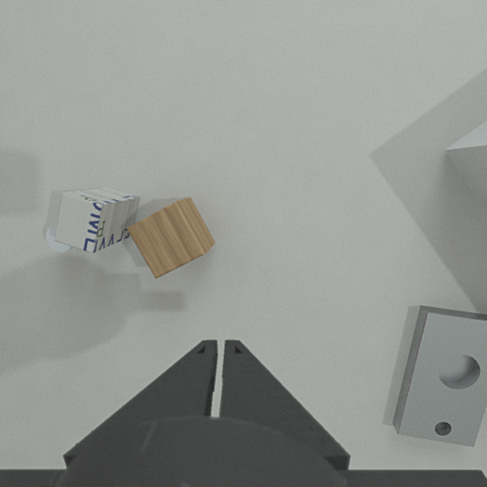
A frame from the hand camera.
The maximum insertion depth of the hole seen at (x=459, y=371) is 8 mm.
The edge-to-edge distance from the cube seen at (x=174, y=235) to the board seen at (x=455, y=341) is 147 mm.
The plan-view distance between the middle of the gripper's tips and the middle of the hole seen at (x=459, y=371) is 157 mm.
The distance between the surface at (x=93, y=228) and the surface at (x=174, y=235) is 45 mm.
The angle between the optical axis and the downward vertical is 14°.
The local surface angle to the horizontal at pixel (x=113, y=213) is 90°.
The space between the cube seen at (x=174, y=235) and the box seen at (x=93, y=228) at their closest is 9 mm.
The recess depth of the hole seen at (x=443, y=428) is 7 mm.
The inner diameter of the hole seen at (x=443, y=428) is 11 mm.
